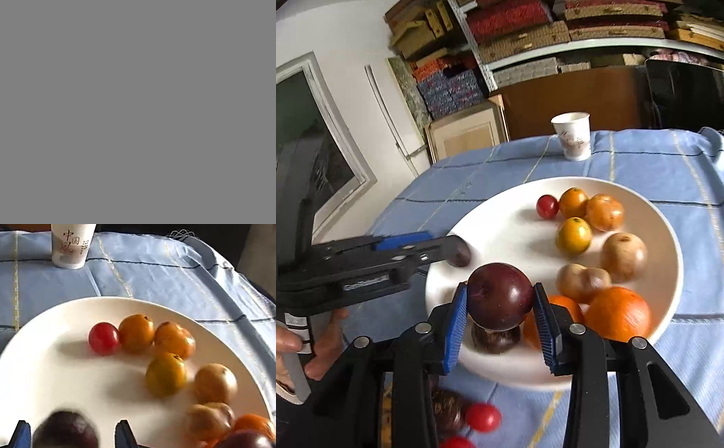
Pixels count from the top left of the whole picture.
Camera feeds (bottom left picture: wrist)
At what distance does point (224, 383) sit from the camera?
0.225 m

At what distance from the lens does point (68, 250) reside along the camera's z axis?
13.81 inches

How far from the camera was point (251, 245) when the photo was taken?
151.8cm

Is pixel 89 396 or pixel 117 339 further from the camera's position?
pixel 117 339

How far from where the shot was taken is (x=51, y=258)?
1.259ft

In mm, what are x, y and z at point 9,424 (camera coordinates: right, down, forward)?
(-83, 58, 143)

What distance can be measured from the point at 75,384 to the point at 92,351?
0.043 meters

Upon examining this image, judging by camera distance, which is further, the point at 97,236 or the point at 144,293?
the point at 97,236

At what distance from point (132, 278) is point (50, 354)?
0.751ft

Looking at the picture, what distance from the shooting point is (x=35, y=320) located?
213 mm

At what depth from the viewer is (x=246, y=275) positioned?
5.303 feet

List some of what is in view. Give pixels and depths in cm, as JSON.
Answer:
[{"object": "white plate", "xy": [35, 358], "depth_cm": 20.2}, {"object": "dark wrinkled fruit", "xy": [66, 438], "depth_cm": 11.4}]

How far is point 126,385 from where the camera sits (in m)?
0.232

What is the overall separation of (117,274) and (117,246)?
0.344 ft

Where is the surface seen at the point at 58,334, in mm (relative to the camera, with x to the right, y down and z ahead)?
(-74, -2, 230)

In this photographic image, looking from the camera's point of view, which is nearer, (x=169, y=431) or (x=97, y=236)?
(x=169, y=431)

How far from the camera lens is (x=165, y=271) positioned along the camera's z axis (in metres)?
0.466

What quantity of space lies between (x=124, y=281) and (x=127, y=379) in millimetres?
197
